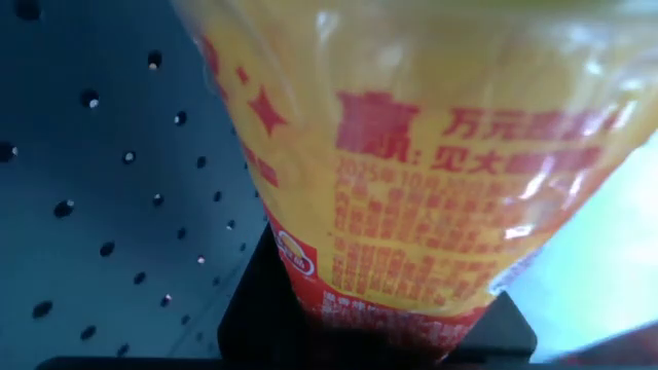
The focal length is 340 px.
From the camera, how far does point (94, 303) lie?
0.443 ft

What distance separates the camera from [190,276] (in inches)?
7.30

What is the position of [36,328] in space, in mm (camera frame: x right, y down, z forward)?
(-102, 49, 118)

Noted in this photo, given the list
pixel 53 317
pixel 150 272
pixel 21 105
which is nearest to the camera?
pixel 21 105

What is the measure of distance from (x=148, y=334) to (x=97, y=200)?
8.8cm

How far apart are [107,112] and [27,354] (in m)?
0.090

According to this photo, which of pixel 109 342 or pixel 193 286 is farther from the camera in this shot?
pixel 193 286

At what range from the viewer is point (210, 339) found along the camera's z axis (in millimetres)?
230

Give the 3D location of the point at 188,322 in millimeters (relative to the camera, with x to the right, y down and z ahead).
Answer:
(-82, 79, 199)

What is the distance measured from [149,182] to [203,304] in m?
0.101

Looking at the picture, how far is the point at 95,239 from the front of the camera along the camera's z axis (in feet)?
0.408

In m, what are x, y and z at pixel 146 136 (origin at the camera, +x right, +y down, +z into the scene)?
(-0.068, -0.020, 0.127)

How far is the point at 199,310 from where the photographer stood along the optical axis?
205 mm

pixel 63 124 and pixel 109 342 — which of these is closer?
pixel 63 124

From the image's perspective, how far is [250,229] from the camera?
0.727 feet

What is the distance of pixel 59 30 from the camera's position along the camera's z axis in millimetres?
90

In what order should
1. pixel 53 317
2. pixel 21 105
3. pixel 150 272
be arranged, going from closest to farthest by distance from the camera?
pixel 21 105
pixel 53 317
pixel 150 272

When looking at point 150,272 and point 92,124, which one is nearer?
point 92,124

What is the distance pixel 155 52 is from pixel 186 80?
0.057ft

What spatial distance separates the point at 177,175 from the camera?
149mm

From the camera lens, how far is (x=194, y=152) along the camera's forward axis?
6.03 inches

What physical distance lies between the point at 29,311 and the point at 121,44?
0.093 metres

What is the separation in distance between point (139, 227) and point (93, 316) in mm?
39
